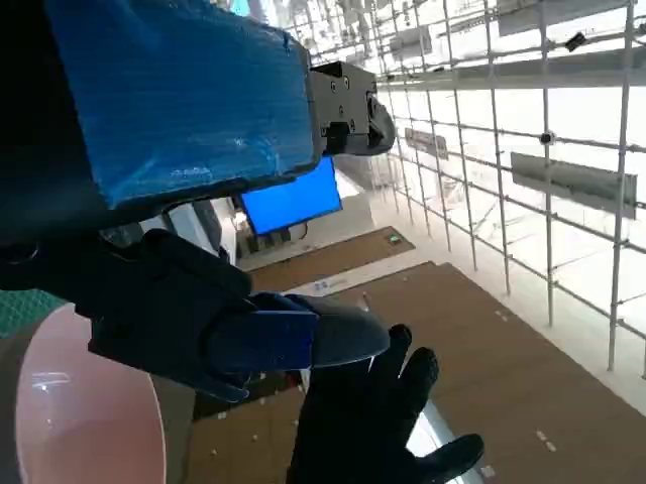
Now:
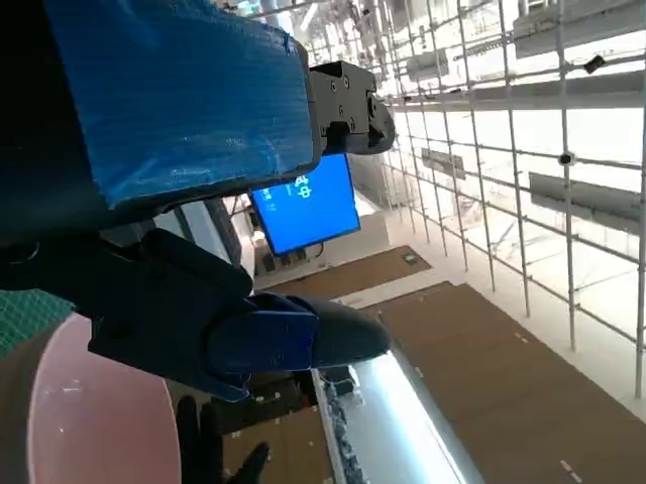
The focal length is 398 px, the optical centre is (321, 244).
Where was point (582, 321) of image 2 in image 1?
[560, 297]
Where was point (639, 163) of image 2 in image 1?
[616, 142]
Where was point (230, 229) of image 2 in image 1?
[210, 210]
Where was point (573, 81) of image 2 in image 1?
[555, 59]
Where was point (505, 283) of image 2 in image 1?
[486, 263]
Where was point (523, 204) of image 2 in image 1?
[504, 184]
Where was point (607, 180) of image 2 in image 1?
[586, 160]
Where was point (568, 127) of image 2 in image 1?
[549, 106]
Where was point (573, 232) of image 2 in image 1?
[553, 211]
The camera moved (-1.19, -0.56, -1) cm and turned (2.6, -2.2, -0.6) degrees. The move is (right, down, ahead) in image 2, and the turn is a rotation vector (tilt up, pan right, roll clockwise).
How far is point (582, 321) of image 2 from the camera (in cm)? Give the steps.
Match in image 1: (560, 297)
Lens distortion: small
With the camera's turn undone = (560, 297) rotated by (-2.6, 2.2, 0.6) degrees = (582, 320)
Disparity in y = 320 − 321 = -1 px, too small to triangulate
Depth ≈ 302.2 cm
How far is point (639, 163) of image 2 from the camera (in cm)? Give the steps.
Match in image 1: (616, 142)
Lens distortion: small
With the camera's turn undone = (616, 142) rotated by (-2.6, 2.2, 0.6) degrees = (638, 162)
Disparity in x = 638 − 639 = -1 px, too small to triangulate
Depth ≈ 225.2 cm
